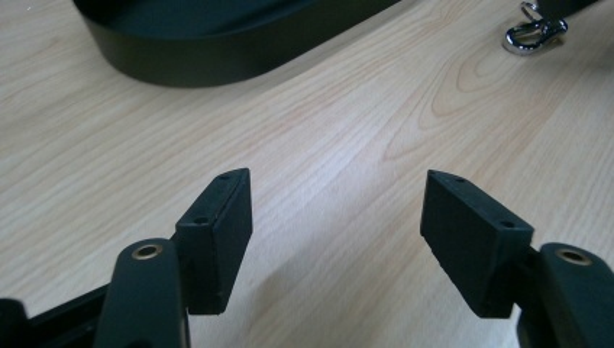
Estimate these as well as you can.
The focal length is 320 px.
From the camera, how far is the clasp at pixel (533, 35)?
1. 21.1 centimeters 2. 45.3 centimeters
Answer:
1
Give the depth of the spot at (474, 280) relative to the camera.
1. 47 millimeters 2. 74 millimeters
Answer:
2
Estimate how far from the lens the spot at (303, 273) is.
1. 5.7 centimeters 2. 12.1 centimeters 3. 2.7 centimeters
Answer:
2
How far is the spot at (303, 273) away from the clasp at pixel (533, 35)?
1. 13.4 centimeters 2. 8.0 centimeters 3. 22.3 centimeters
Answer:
3
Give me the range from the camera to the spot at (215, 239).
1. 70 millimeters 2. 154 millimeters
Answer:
1
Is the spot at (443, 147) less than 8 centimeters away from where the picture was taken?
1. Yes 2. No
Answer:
2
